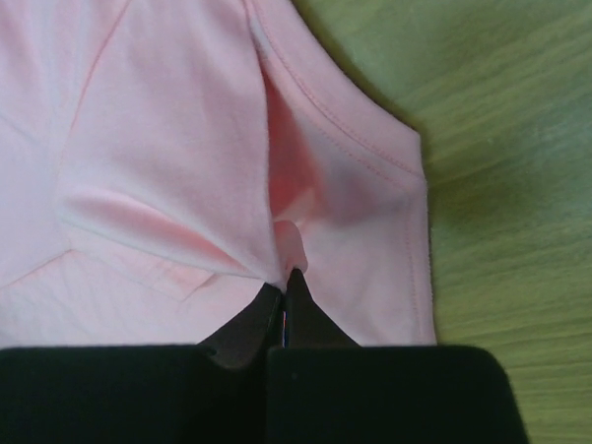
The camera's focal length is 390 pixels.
(1) Can you tell me whether the pink shirt near (181,165) or the spot at (493,158) is closer to the camera? Answer in JSON.
Solution: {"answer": "spot at (493,158)"}
(2) Kindly provide the distance between the pink shirt near (181,165) and the spot at (412,292). Measure in millimeters. Answer in JSON.
Solution: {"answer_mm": 122}
(3) depth check: the spot at (412,292) vs the spot at (521,211), which is farther
Answer in JSON.
Solution: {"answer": "spot at (412,292)"}
(4) Depth of the spot at (381,77) from the viewer (millimeters)? Answer in JSON.
Solution: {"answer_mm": 146}
(5) Give the depth of the spot at (277,47) relative to the camera. Measure in millimeters. Answer in JSON.
Solution: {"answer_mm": 155}
